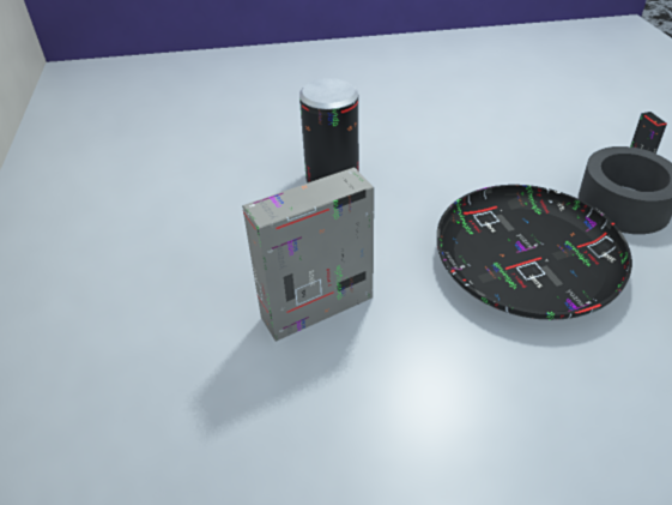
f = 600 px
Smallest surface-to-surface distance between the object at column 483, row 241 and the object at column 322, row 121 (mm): 126 mm
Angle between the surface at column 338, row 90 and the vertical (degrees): 90 degrees
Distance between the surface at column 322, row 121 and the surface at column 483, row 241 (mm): 218 mm
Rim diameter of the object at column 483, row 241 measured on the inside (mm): 192 mm
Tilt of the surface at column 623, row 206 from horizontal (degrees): 90 degrees
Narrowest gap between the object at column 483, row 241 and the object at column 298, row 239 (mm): 75 mm
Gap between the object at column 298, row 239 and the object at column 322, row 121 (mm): 140 mm
